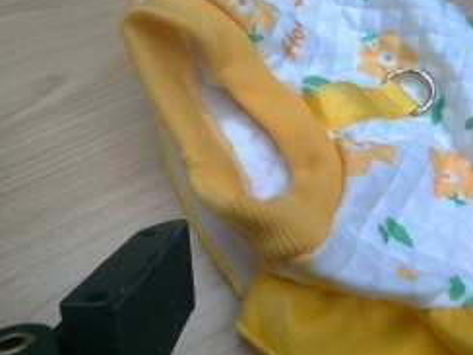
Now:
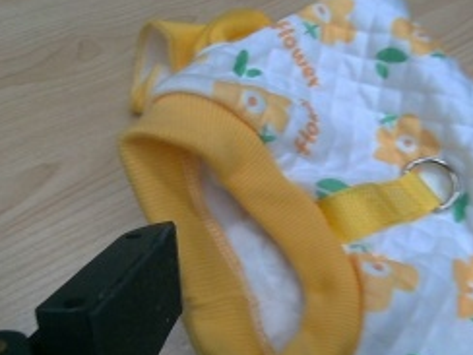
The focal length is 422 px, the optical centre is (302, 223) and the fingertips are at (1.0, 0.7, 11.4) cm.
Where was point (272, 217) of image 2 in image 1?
[261, 106]
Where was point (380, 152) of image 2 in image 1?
[363, 65]
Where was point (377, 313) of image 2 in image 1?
[357, 177]
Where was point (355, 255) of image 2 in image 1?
[339, 138]
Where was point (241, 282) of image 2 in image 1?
[233, 161]
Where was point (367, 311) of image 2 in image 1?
[348, 176]
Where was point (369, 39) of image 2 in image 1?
out of view
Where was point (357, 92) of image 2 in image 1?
[340, 13]
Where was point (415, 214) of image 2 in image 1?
[395, 114]
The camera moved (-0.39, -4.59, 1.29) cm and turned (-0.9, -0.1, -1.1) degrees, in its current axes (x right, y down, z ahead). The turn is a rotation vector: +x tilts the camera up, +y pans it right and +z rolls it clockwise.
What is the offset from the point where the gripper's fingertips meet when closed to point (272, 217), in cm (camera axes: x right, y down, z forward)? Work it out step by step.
In image 1: (261, 106)
Lens distortion: small
With the camera's turn undone = (261, 106) rotated by (0.9, 0.1, 1.1) degrees = (264, 98)
Parallax in y = 98 - 217 = -119 px
Pixels from centre = 98 - 223 = -125 px
Depth = (focal length * move down - pixels from centre * move ahead) / parallax = (422 * (-4.59) - (-125) * 1.29) / (-119) = (-1936.98 - (-161.25)) / (-119) = -1775.73 / (-119) = 14.9 cm
Right of the camera = (x - centre x) * depth / focal length = (272 - 302) * 14.9 / 422 = -1.1 cm
Down from the camera = (y - centre y) * depth / focal length = (217 - 223) * 14.9 / 422 = -0.2 cm
From the fingertips = (right, down, depth) - fingertips = (-1.1, -0.2, 14.9) - (1.0, 0.7, 11.4) = (-2.1, -0.9, 3.5) cm
Between the fingers? no
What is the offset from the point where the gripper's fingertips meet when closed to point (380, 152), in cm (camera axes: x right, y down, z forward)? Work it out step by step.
In image 1: (363, 65)
Lens distortion: small
With the camera's turn undone = (363, 65) rotated by (0.9, 0.1, 1.1) degrees = (367, 59)
Parallax in y = 59 - 152 = -93 px
Pixels from centre = 59 - 223 = -164 px
Depth = (focal length * move down - pixels from centre * move ahead) / parallax = (422 * (-4.59) - (-164) * 1.29) / (-93) = (-1936.98 - (-211.56)) / (-93) = -1725.42 / (-93) = 18.6 cm
Right of the camera = (x - centre x) * depth / focal length = (380 - 302) * 18.6 / 422 = 3.4 cm
Down from the camera = (y - centre y) * depth / focal length = (152 - 223) * 18.6 / 422 = -3.1 cm
From the fingertips = (right, down, depth) - fingertips = (3.4, -3.1, 18.6) - (1.0, 0.7, 11.4) = (2.4, -3.8, 7.2) cm
Between the fingers? no
